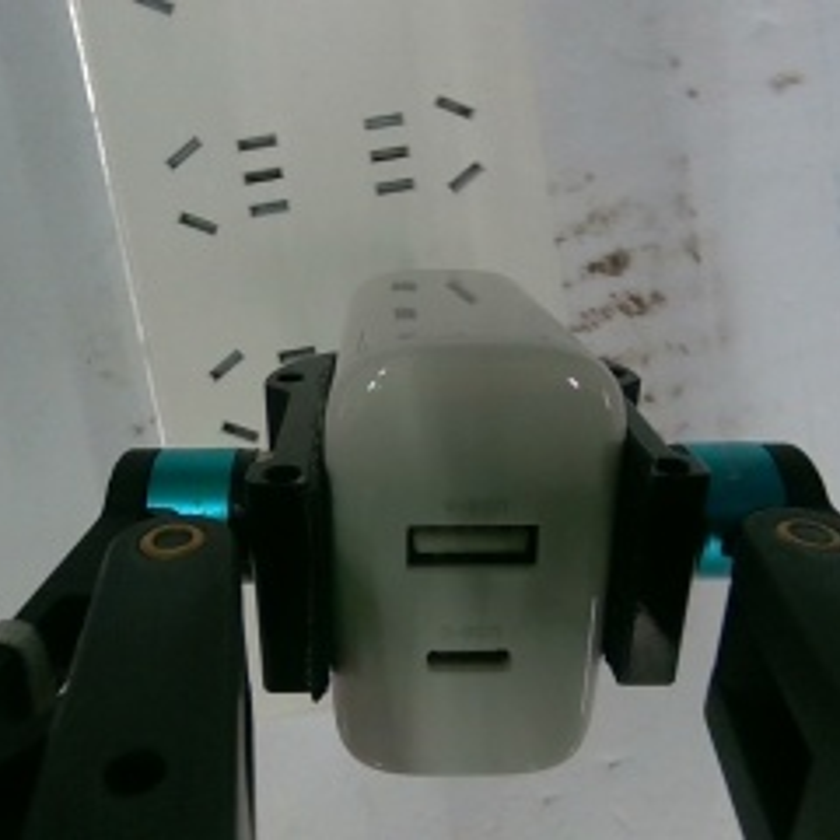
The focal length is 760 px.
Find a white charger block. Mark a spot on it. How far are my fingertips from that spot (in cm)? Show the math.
Where the fingertips would meet: pixel (430, 463), depth: about 11.2 cm
White charger block: pixel (477, 404), depth: about 8.0 cm
Ahead = object depth - fingertip depth = 8.0 - 11.2 = -3.2 cm
Right of the fingertips: about 0.3 cm
Down from the fingertips: about -0.8 cm
Distance = sqrt(ahead^2 + right^2 + down^2) = sqrt((-3.2)^2 + 0.3^2 + (-0.8)^2) = 3.3 cm
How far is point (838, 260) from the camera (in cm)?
18.7
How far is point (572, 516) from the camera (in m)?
0.085
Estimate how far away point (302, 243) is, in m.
0.150
